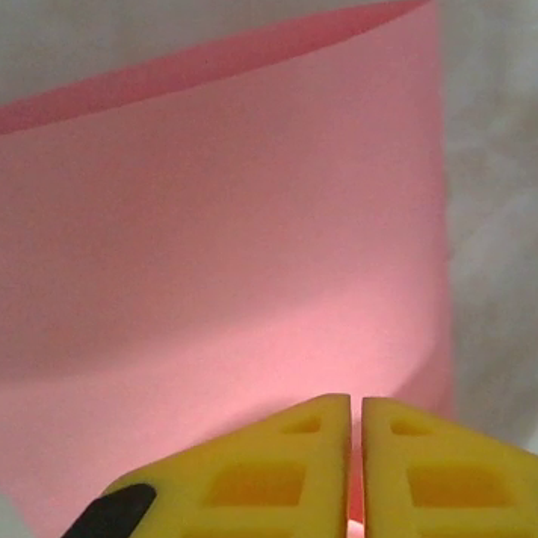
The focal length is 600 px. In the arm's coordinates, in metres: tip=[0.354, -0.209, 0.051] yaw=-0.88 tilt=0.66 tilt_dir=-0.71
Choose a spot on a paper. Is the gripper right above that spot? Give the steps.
Paper: at (148, 256)
Where the gripper would land: (255, 334)
Gap right in the image: about -0.019 m
Gap up in the image: about 0.022 m
Image right, in the arm's axes = (cos(yaw), sin(yaw)) = (cos(-0.88), sin(-0.88)) = (0.637, -0.771)
Image up, in the arm's axes = (-sin(yaw), cos(yaw)) = (0.771, 0.637)
Move = gap right * image right + gap up * image up = -0.019 * (0.637, -0.771) + 0.022 * (0.771, 0.637) = (0.005, 0.029) m
Goal = tip + move = (0.354, -0.209) + (0.005, 0.029) = (0.359, -0.180) m
Length of the move = sqrt(0.005^2 + 0.029^2) = 0.029 m
Lined up (within 0.02 m)? 0.029 >= 0.02, so no
